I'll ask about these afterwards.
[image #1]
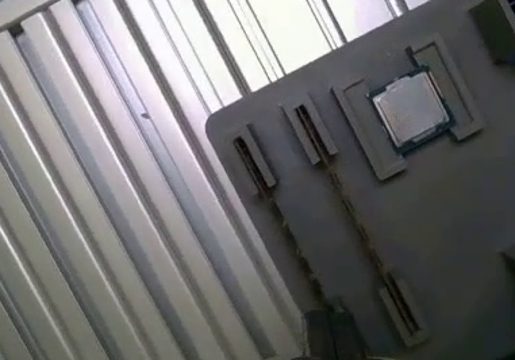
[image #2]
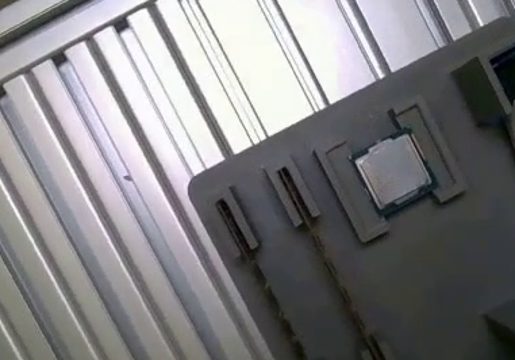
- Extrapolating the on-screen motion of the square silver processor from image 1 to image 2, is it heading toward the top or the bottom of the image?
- the bottom
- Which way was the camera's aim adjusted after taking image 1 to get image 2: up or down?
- up
